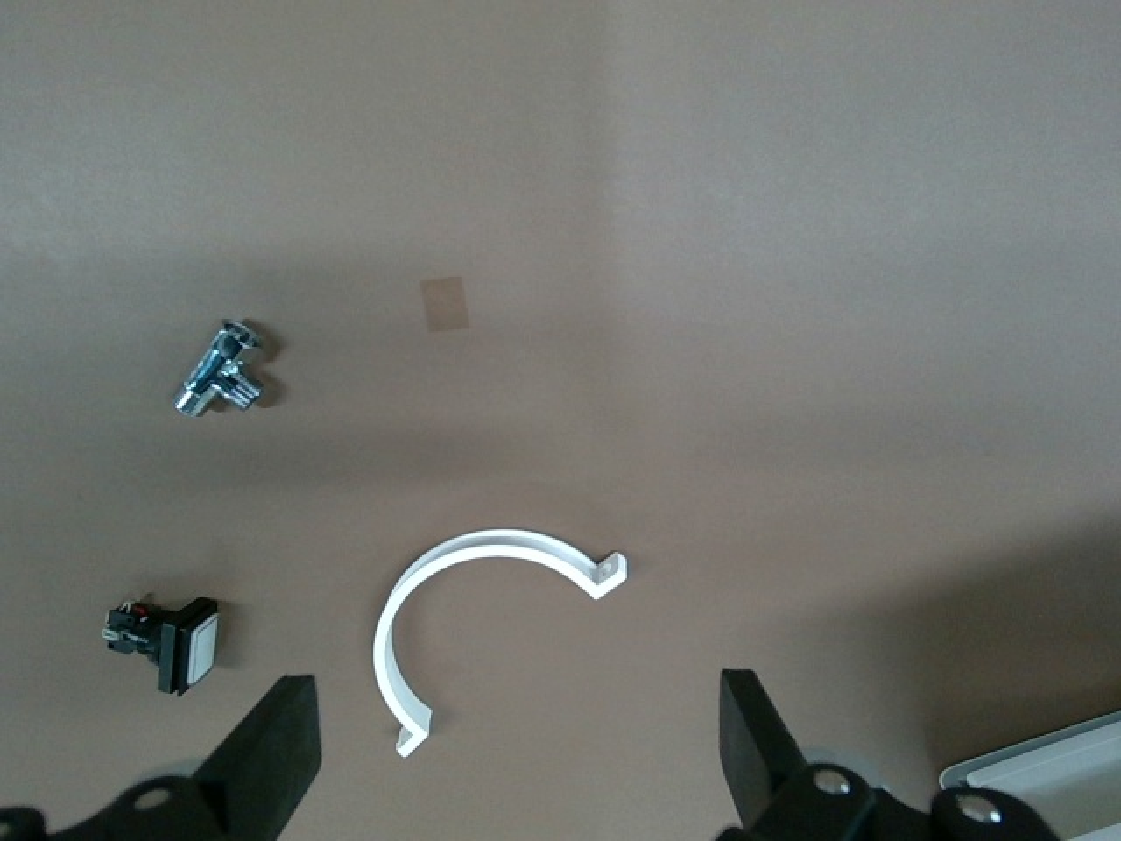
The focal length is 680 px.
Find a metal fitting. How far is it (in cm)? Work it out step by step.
Position in the image: (219, 368)
Edge pixels: (200, 360), (258, 399)
Apparent size = sqrt((258 - 200)^2 + (399 - 360)^2) = 70 px
Physical size: about 3.7 cm
Depth = focal length * physical size / apparent size = 680 * 3.7 / 70 = 35.9 cm
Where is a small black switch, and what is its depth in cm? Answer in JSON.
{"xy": [172, 640], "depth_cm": 40.5}
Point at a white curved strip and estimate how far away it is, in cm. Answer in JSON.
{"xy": [417, 575], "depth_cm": 41.7}
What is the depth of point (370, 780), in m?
0.478
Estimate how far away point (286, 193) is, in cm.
36.6
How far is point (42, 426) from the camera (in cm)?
39.4
